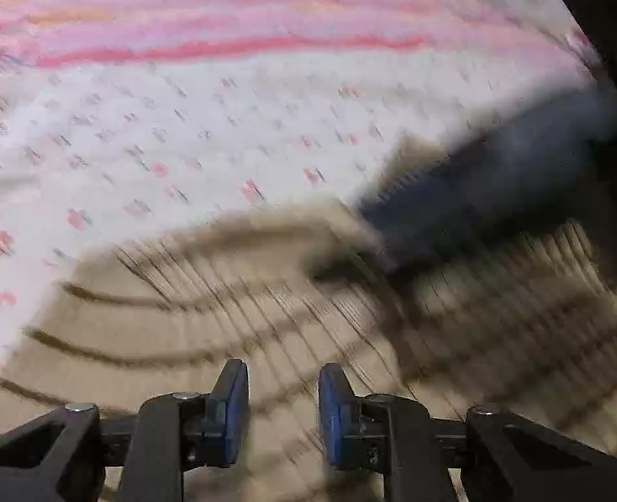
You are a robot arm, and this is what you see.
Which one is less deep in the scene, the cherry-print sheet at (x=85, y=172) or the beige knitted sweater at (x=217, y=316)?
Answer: Looks like the beige knitted sweater.
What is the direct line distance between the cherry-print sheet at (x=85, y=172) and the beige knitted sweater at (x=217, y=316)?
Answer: Around 15.7 centimeters.
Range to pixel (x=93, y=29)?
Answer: About 50.6 centimeters from the camera.
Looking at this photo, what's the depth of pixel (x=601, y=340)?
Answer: Estimated at 22.8 centimeters.
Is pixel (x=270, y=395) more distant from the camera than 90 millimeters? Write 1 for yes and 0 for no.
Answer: 1
